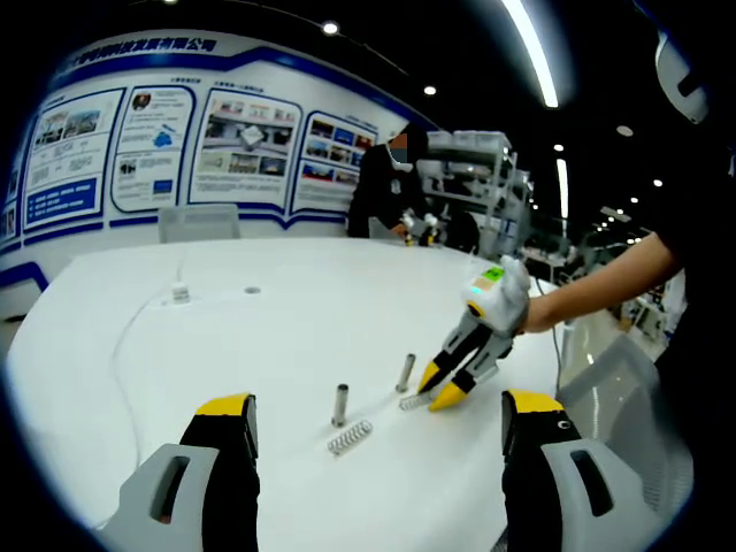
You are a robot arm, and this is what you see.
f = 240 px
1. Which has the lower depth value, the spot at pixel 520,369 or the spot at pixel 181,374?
The spot at pixel 181,374.
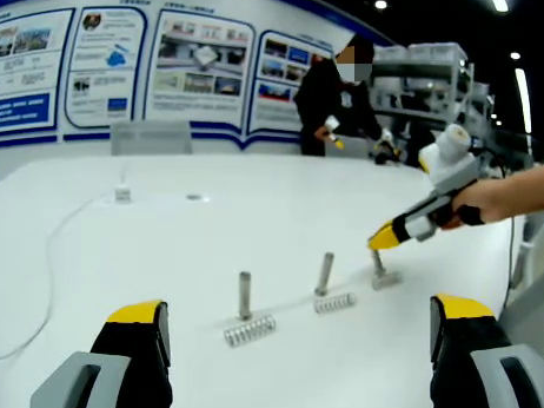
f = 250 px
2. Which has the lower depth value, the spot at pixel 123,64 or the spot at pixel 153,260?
The spot at pixel 153,260.
